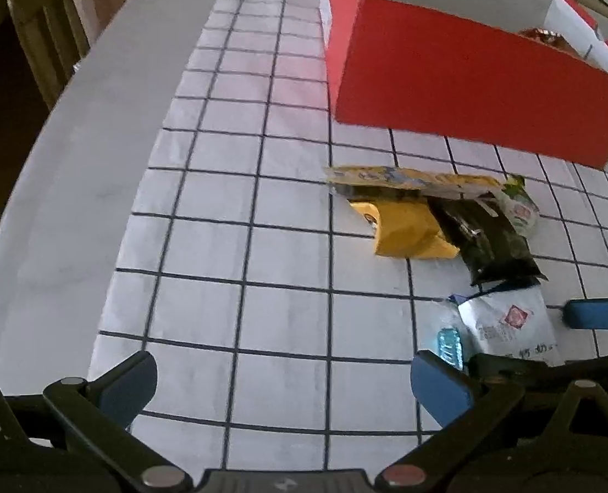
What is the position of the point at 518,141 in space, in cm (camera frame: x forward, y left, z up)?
(30.7, -18.2, 8.9)

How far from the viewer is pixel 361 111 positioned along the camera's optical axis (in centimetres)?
28.9

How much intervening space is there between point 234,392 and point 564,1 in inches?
20.08

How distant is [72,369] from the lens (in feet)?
0.595

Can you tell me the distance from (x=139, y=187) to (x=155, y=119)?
0.223 ft

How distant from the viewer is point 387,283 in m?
0.232

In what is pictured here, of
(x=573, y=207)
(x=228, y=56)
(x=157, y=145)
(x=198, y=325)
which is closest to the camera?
(x=198, y=325)

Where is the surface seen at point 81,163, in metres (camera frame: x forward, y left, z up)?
(0.254, 0.155, 0.059)

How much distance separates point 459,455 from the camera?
6.3cm

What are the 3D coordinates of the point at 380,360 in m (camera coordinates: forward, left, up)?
(0.206, -0.040, -0.059)

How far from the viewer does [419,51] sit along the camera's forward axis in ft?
0.780

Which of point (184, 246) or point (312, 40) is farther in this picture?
point (312, 40)

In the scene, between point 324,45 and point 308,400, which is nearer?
point 308,400

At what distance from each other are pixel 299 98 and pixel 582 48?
0.319 m

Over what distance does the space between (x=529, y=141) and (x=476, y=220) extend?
141 millimetres

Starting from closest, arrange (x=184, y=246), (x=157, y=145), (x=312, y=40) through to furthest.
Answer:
1. (x=184, y=246)
2. (x=157, y=145)
3. (x=312, y=40)

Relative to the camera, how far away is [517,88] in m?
0.256

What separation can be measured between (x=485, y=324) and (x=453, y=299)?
0.028 metres

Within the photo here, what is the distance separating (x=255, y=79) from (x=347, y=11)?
0.331 feet

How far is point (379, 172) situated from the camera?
258 mm

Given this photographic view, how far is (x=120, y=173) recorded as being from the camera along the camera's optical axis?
0.252 m

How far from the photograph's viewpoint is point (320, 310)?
0.714 feet

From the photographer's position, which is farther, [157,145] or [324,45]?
[324,45]
